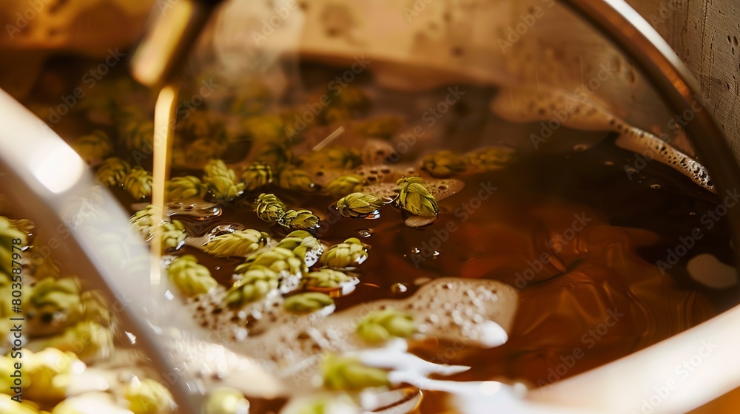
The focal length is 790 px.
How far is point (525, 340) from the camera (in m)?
0.354
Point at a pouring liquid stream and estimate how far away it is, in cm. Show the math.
Location: (162, 166)
Edge pixels: (153, 284), (168, 85)
Size in pixels = sqrt((168 - 153)**2 + (284 - 85)**2) = 200 px
Real size ~ 11.0 cm
Distance = focal length * real size / size in pixels = 790 * 11.0 / 200 = 43.5 cm
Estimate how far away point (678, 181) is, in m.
0.430
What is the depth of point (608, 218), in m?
0.414
